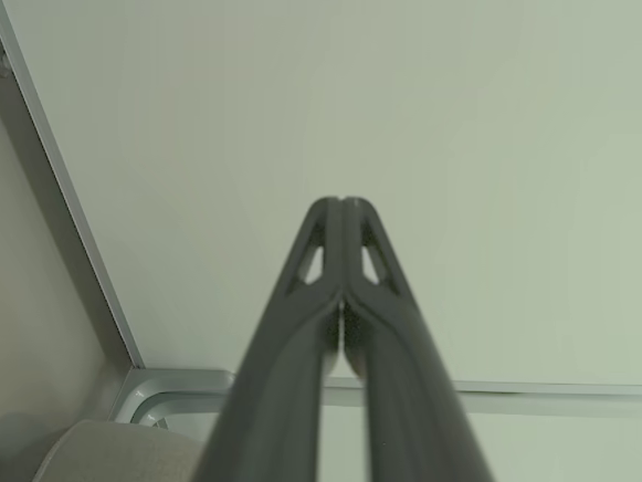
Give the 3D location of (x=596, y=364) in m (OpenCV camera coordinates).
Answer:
(0.426, 0.188, 0.837)

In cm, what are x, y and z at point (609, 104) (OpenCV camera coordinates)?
(31.4, -14.8, 56.0)

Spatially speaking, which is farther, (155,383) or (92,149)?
(155,383)

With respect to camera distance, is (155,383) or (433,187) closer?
(433,187)

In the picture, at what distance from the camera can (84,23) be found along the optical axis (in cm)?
57.9

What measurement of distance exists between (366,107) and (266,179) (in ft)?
0.54

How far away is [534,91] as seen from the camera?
566mm

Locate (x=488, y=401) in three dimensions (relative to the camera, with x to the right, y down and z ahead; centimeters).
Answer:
(27.7, 25.9, 89.8)

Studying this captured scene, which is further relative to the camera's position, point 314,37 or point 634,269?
point 634,269

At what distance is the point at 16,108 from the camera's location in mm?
722

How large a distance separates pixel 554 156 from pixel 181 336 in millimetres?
637

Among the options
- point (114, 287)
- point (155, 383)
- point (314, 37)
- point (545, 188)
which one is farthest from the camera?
point (155, 383)

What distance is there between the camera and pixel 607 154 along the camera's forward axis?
59.9cm

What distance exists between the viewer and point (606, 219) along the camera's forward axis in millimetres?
658

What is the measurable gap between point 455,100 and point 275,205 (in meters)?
0.27

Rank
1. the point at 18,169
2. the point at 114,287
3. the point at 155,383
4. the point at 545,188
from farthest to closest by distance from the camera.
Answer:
the point at 155,383 > the point at 114,287 > the point at 18,169 > the point at 545,188

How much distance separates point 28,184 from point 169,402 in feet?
1.55

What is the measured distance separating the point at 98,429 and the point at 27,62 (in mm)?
460

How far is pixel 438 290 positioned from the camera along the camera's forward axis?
0.78 meters

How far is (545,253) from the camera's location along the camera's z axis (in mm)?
710

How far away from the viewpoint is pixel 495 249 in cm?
71.9

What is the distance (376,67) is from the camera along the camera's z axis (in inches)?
22.77

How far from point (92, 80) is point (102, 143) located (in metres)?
0.09
